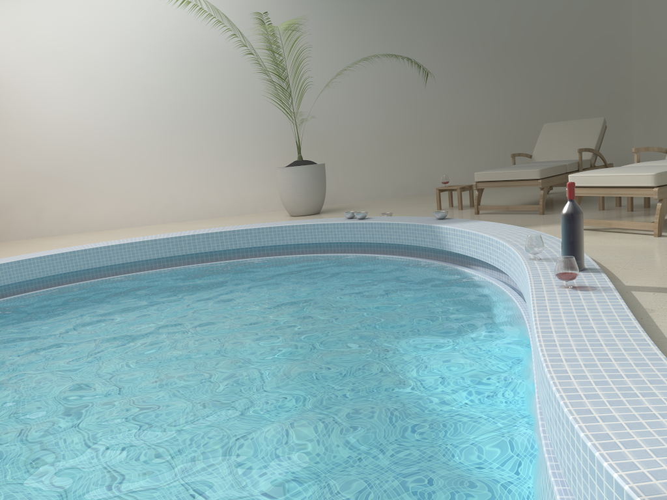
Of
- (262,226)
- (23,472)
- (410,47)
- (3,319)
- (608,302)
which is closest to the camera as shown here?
(23,472)

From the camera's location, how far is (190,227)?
7.47 meters

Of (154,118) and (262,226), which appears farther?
(154,118)

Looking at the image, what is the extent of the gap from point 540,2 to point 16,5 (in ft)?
24.1

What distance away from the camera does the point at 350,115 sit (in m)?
8.45

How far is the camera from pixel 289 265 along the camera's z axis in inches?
220

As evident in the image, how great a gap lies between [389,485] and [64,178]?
7566mm

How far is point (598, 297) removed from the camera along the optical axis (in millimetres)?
2366

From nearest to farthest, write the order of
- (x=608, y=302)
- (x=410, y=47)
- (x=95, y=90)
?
(x=608, y=302), (x=95, y=90), (x=410, y=47)

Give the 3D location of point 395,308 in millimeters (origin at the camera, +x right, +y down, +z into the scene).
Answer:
(402, 377, 3737)

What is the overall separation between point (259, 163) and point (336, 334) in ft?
17.9

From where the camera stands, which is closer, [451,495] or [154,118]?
[451,495]

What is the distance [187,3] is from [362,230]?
400cm

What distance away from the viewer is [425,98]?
8.57 m

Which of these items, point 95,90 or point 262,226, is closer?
point 262,226

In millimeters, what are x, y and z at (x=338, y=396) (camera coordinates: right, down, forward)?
(21, 629, 2474)

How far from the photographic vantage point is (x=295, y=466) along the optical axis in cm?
195

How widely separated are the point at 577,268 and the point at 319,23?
668 centimetres

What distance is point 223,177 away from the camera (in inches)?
328

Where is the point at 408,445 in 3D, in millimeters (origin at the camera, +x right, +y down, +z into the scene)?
(260, 683, 2015)

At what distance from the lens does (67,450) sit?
2.24 meters

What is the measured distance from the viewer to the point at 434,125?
8.65 meters

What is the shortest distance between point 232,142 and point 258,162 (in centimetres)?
46
